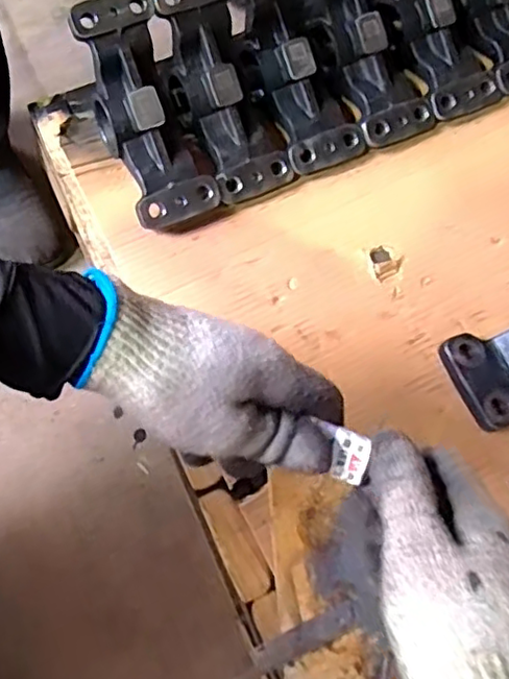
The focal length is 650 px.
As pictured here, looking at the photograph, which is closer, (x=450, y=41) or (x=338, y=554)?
(x=338, y=554)

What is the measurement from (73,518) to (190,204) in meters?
0.328

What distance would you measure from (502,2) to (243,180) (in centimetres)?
33.8

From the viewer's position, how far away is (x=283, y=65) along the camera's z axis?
0.627 m

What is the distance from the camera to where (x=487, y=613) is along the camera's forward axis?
306mm

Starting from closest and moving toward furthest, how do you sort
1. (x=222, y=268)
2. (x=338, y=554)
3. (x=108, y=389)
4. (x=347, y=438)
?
(x=108, y=389), (x=347, y=438), (x=338, y=554), (x=222, y=268)

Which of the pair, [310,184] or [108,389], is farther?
[310,184]

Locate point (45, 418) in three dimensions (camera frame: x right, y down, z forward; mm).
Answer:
(-219, 80, 671)

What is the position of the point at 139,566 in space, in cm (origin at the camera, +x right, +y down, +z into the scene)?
(-11.4, 21.0, 65.2)

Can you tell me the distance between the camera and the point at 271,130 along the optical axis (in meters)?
0.686

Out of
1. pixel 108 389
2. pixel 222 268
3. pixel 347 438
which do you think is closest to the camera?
pixel 108 389

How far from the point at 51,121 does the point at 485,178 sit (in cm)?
45.8

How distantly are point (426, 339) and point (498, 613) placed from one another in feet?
1.107

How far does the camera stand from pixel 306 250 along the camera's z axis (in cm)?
63.8

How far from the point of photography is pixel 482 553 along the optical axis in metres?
0.323

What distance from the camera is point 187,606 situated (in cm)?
64.8

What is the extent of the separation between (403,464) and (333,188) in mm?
380

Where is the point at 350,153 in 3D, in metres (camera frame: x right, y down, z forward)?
(0.097, -0.193, 0.662)

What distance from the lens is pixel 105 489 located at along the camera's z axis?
2.169 feet

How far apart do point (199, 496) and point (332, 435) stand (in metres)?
0.219

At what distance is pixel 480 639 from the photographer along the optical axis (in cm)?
30.1

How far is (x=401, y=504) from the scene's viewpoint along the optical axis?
0.339 m

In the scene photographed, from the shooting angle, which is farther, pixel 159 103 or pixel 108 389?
pixel 159 103
